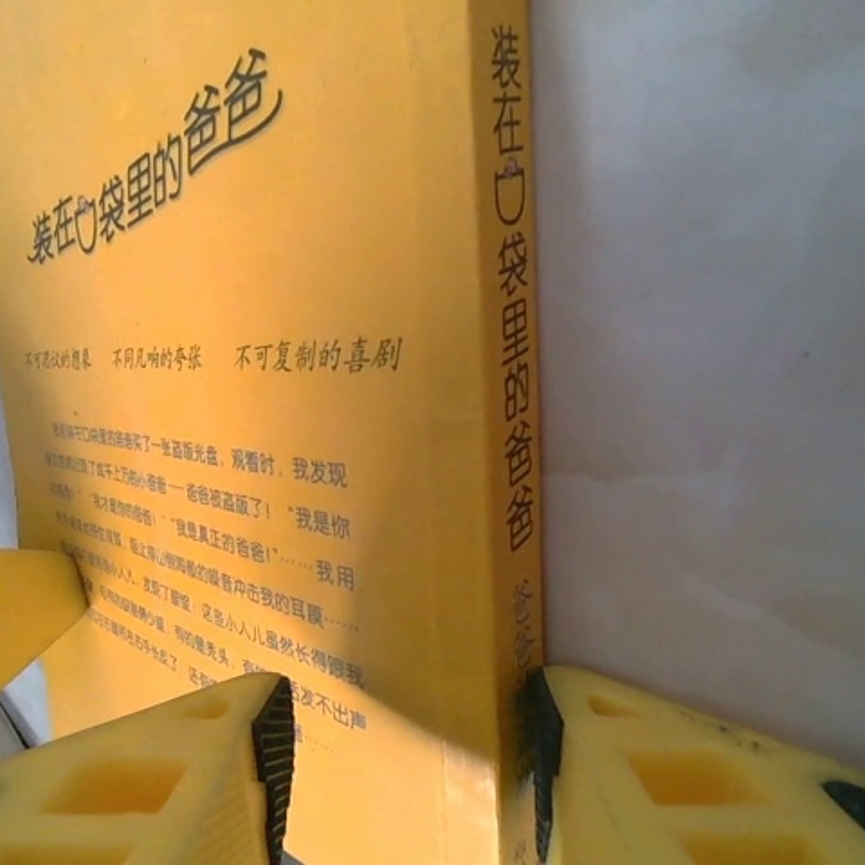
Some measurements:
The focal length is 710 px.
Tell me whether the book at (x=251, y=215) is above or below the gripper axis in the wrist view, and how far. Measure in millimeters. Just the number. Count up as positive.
+58
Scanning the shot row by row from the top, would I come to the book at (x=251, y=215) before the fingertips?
yes
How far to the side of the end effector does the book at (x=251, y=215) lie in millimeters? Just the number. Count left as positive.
+22
